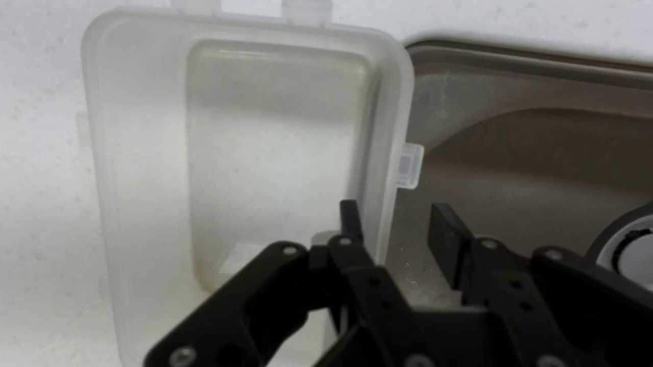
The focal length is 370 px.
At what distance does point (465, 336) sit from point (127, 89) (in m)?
0.16

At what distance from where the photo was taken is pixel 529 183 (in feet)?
1.39

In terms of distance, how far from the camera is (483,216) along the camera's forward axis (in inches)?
17.37

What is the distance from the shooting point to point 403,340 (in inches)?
2.94

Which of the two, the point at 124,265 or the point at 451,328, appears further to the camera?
the point at 124,265

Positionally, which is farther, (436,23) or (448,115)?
(448,115)

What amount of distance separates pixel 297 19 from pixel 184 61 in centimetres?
6.7

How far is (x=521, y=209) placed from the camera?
17.21 inches

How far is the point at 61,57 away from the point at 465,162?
0.37m

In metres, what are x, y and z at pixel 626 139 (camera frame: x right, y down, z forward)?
(0.318, -0.049, 0.401)

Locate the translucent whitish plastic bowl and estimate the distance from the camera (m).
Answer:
(245,168), 0.234 m

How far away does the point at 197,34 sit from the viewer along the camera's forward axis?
0.20m

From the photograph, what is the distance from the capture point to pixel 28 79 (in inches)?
8.54

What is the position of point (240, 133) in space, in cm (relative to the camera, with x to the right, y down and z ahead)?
(-5.3, -3.1, 22.5)

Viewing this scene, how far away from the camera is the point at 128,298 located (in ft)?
0.87

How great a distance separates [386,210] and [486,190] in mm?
309

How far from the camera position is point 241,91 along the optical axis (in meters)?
0.22

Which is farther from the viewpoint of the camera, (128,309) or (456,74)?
(128,309)
